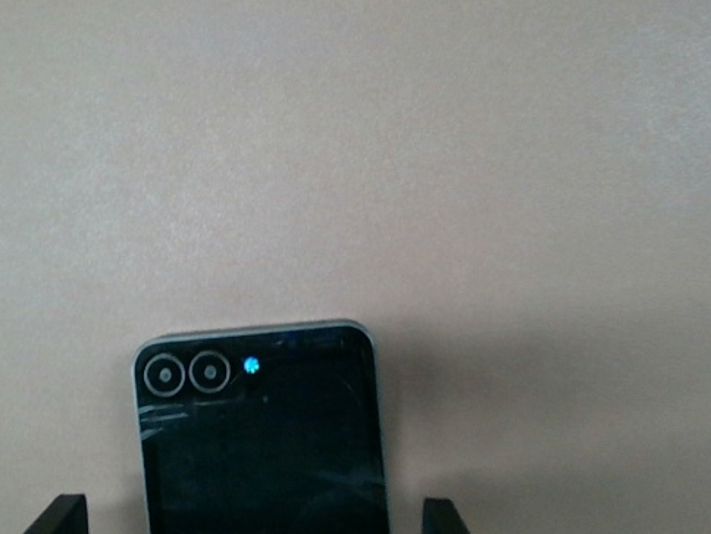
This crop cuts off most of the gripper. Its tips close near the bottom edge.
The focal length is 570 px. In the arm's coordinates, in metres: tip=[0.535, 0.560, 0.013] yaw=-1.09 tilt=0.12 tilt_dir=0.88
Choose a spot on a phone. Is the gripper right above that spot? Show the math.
Phone: pixel (259, 424)
Spot straight below the gripper: (261, 506)
Error right in the image ≈ 0.000 m
Error up in the image ≈ 0.025 m
Image right, in the arm's axes = (cos(yaw), sin(yaw)) = (cos(-1.09), sin(-1.09)) = (0.462, -0.887)
Image up, in the arm's axes = (-sin(yaw), cos(yaw)) = (0.887, 0.462)
Move = error right × image right + error up × image up = 0.000 × (0.462, -0.887) + 0.025 × (0.887, 0.462) = (0.022, 0.012) m
Goal = tip + move = (0.535, 0.560) + (0.022, 0.012) = (0.557, 0.572) m
Length of the move = √(0.022² + 0.012²) = 0.025 m
Lined up (within 0.02 m)? 0.025 ≥ 0.02, so no
